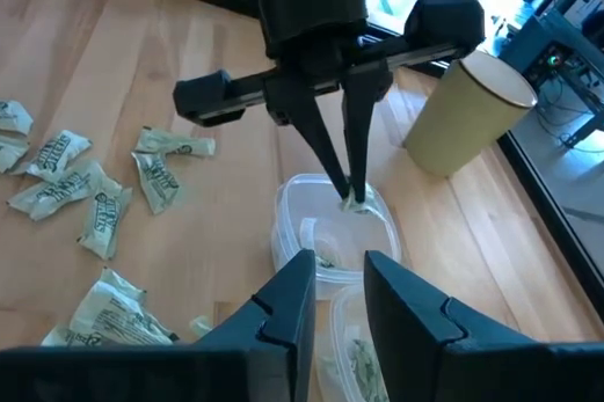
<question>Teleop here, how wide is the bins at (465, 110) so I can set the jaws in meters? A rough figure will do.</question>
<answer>0.08 m</answer>
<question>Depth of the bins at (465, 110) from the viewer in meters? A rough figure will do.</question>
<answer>0.38 m</answer>
